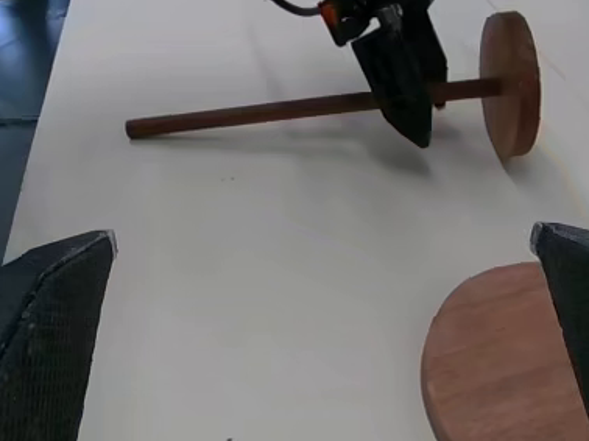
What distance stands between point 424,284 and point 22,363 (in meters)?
0.259

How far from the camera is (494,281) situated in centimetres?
29.8

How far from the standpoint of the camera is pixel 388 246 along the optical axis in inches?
12.73

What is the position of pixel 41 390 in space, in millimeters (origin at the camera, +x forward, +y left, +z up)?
(72, 30, -20)

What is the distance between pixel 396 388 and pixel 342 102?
0.552 ft

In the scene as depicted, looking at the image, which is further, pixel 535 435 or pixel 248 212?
pixel 248 212

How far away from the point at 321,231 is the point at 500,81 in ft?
0.454

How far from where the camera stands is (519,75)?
330mm

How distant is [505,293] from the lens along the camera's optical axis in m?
0.292

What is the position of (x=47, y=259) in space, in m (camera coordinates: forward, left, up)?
(0.083, 0.034, -0.005)

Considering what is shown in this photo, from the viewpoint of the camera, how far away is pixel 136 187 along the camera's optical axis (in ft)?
1.134

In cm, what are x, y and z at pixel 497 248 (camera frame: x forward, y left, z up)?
(32.6, -10.5, -1.4)

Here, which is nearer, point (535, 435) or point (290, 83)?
point (535, 435)

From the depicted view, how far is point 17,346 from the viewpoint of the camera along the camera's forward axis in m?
0.066

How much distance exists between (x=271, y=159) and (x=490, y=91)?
0.437 feet

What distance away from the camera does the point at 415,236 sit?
0.329m

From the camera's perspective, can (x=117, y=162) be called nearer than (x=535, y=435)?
No

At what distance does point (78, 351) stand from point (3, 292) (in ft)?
0.053

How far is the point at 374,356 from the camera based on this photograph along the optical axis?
278 mm

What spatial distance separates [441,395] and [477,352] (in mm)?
27

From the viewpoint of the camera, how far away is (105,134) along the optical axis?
1.240 feet
